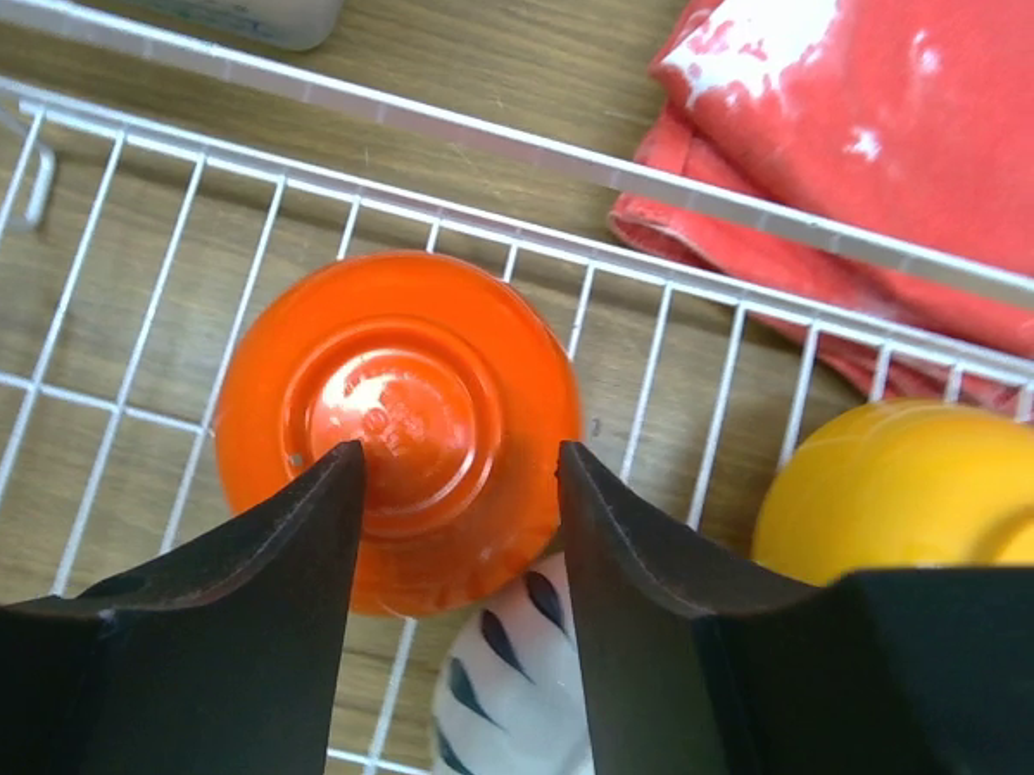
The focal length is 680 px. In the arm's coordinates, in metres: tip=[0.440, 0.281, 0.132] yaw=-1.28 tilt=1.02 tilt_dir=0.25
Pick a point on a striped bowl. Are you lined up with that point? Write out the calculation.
Striped bowl: pixel (499, 679)
Going straight down, the gripper lands at: (458, 459)
Offset right in the image ≈ 0.011 m
Offset up in the image ≈ -0.057 m
Image right, in the arm's axes = (cos(yaw), sin(yaw)) = (cos(-1.28), sin(-1.28)) = (0.287, -0.958)
Image up, in the arm's axes = (-sin(yaw), cos(yaw)) = (0.958, 0.287)
Move = offset right × image right + offset up × image up = 0.011 × (0.287, -0.958) + (-0.057) × (0.958, 0.287) = (-0.051, -0.027) m
New position = tip + move = (0.440, 0.281) + (-0.051, -0.027) = (0.389, 0.254) m
Length of the move = √((-0.051)² + (-0.027)²) = 0.058 m
Lined up (within 0.02 m)? 0.058 ≥ 0.02, so no
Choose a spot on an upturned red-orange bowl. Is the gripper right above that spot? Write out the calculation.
Upturned red-orange bowl: pixel (397, 420)
Going straight down, the gripper lands at: (458, 459)
Offset right in the image ≈ -0.013 m
Offset up in the image ≈ 0.009 m
Image right, in the arm's axes = (cos(yaw), sin(yaw)) = (cos(-1.28), sin(-1.28)) = (0.287, -0.958)
Image up, in the arm's axes = (-sin(yaw), cos(yaw)) = (0.958, 0.287)
Move = offset right × image right + offset up × image up = -0.013 × (0.287, -0.958) + 0.009 × (0.958, 0.287) = (0.005, 0.015) m
New position = tip + move = (0.440, 0.281) + (0.005, 0.015) = (0.445, 0.296) m
Length of the move = √(0.005² + 0.015²) = 0.016 m
Lined up (within 0.02 m)? 0.016 < 0.02, so yes
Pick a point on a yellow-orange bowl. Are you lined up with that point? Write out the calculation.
Yellow-orange bowl: pixel (905, 489)
Going straight down, the gripper lands at: (458, 459)
Offset right in the image ≈ 0.122 m
Offset up in the image ≈ -0.009 m
Image right, in the arm's axes = (cos(yaw), sin(yaw)) = (cos(-1.28), sin(-1.28)) = (0.287, -0.958)
Image up, in the arm's axes = (-sin(yaw), cos(yaw)) = (0.958, 0.287)
Move = offset right × image right + offset up × image up = 0.122 × (0.287, -0.958) + (-0.009) × (0.958, 0.287) = (0.026, -0.119) m
New position = tip + move = (0.440, 0.281) + (0.026, -0.119) = (0.466, 0.162) m
Length of the move = √(0.026² + (-0.119)²) = 0.122 m
Lined up (within 0.02 m)? 0.122 ≥ 0.02, so no
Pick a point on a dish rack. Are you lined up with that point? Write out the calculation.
Dish rack: pixel (449, 125)
Going straight down, the gripper lands at: (458, 459)
Offset right in the image ≈ -0.001 m
Offset up in the image ≈ 0.077 m
Image right, in the arm's axes = (cos(yaw), sin(yaw)) = (cos(-1.28), sin(-1.28)) = (0.287, -0.958)
Image up, in the arm's axes = (-sin(yaw), cos(yaw)) = (0.958, 0.287)
Move = offset right × image right + offset up × image up = -0.001 × (0.287, -0.958) + 0.077 × (0.958, 0.287) = (0.073, 0.023) m
New position = tip + move = (0.440, 0.281) + (0.073, 0.023) = (0.513, 0.304) m
Length of the move = √(0.073² + 0.023²) = 0.077 m
Lined up (within 0.02 m)? 0.077 ≥ 0.02, so no
